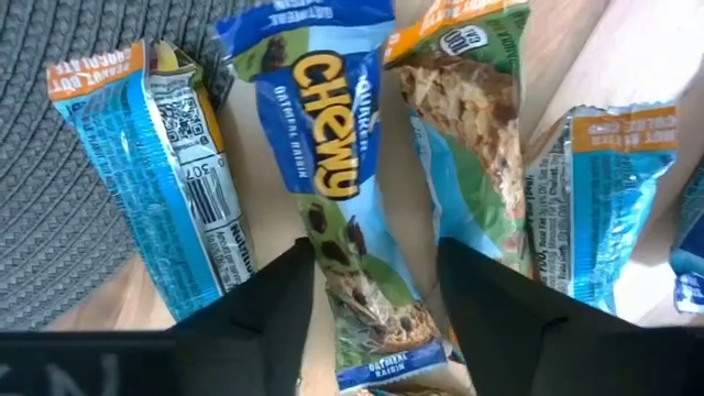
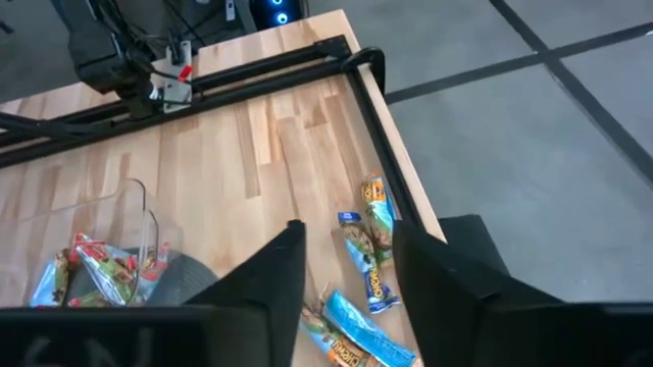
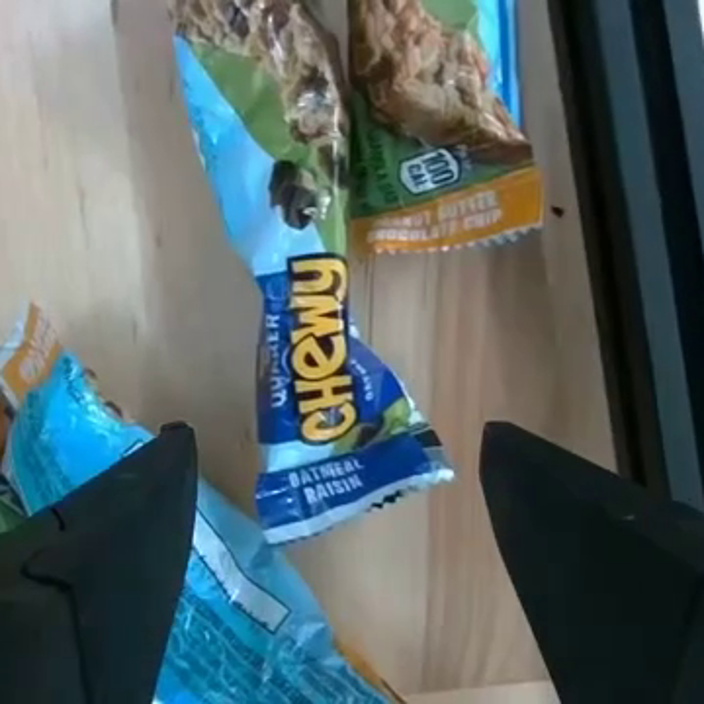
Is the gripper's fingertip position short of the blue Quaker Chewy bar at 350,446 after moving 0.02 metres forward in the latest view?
no
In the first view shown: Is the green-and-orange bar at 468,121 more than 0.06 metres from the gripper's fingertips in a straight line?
no
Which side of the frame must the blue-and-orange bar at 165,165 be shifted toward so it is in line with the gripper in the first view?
right
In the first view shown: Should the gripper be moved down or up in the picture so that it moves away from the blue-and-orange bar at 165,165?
down
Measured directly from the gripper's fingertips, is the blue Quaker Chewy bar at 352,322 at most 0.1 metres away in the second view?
no
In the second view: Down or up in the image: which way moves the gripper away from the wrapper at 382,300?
up
